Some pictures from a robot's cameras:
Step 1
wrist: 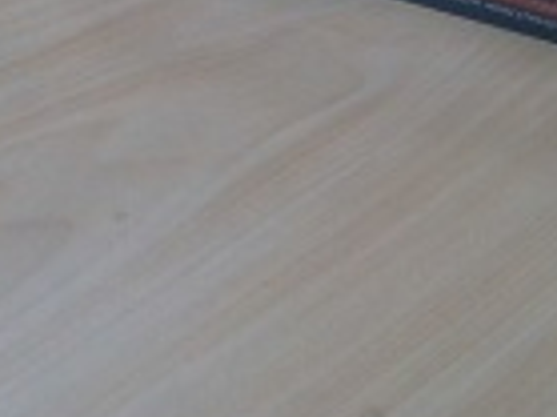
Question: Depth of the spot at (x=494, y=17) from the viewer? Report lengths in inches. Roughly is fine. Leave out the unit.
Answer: 13

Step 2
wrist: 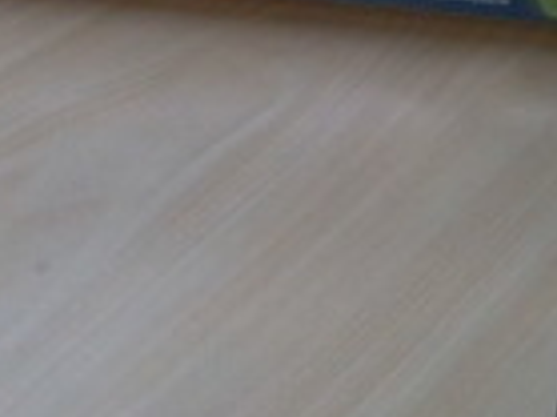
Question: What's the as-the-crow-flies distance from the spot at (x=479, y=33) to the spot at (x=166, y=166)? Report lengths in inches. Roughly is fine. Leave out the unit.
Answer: 5

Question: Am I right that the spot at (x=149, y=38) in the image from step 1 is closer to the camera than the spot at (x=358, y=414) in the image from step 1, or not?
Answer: no

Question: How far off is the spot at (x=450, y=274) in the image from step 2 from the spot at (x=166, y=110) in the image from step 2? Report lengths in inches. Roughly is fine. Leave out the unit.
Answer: 4

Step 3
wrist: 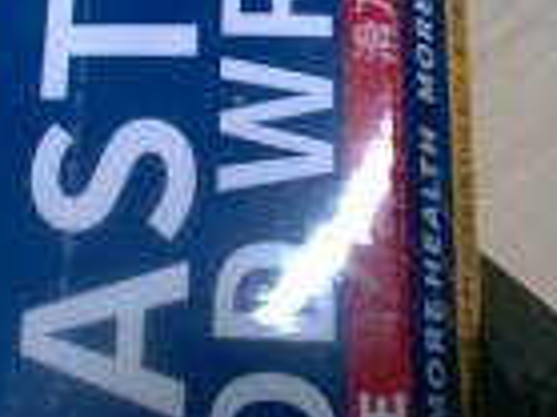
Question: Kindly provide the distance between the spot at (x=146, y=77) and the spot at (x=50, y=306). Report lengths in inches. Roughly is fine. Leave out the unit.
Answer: 1

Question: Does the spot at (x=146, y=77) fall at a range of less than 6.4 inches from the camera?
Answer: yes

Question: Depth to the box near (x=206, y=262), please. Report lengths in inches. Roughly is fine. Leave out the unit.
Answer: 3

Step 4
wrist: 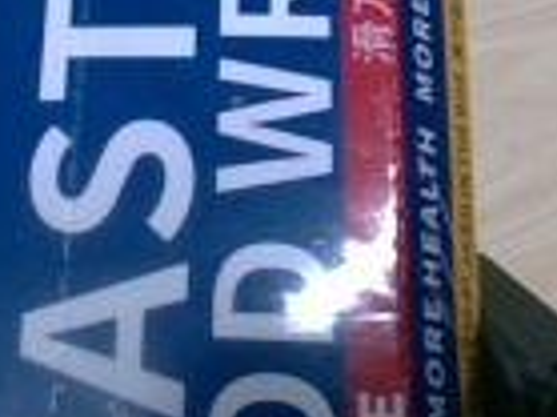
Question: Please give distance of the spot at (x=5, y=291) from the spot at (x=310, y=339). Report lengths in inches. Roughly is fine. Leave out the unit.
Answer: 1

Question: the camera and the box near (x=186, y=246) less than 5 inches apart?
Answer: yes

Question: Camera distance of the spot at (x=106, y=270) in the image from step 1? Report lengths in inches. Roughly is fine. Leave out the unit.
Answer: 9

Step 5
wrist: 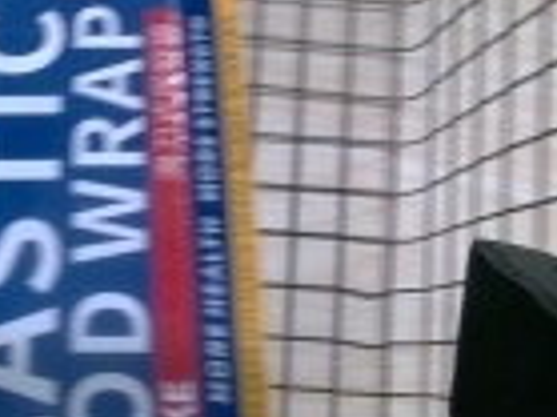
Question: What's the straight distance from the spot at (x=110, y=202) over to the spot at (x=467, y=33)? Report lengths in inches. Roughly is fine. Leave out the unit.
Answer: 7

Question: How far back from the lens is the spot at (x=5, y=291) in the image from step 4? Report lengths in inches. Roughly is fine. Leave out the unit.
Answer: 3

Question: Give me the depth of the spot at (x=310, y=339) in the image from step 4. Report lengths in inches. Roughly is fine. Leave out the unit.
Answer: 3

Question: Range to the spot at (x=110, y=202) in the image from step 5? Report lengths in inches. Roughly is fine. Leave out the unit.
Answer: 5

